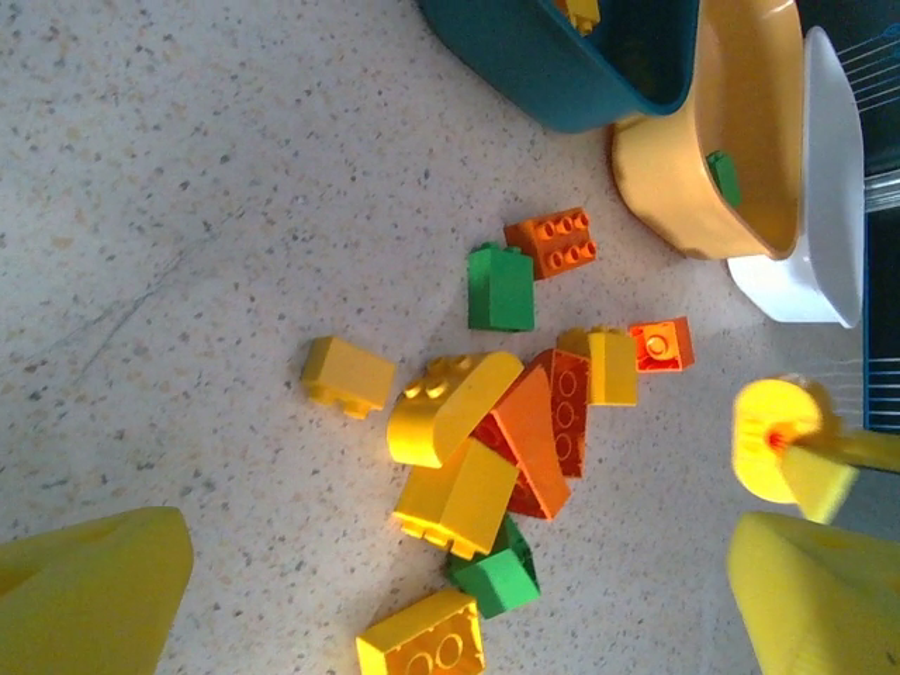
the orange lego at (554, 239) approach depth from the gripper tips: 21.4 centimeters
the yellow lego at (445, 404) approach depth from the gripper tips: 11.4 centimeters
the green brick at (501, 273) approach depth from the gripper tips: 18.5 centimeters
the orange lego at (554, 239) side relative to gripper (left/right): Right
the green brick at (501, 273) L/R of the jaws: Right
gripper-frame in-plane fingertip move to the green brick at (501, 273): Right by 2.0 centimeters and down by 2.1 centimeters
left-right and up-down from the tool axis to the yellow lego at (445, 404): Left by 0.5 centimeters and down by 5.0 centimeters
